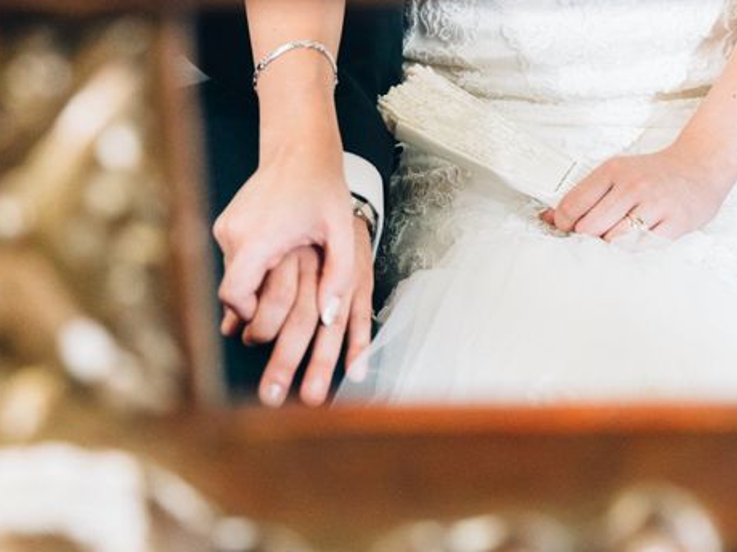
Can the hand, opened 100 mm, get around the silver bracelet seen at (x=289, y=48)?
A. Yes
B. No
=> A.
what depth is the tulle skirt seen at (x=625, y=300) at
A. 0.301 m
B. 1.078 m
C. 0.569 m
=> B.
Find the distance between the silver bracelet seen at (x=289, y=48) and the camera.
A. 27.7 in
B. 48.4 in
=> B.
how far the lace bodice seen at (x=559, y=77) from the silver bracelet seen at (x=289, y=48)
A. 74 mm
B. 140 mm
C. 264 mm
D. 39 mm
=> C.
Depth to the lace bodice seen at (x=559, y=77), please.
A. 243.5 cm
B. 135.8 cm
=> B.
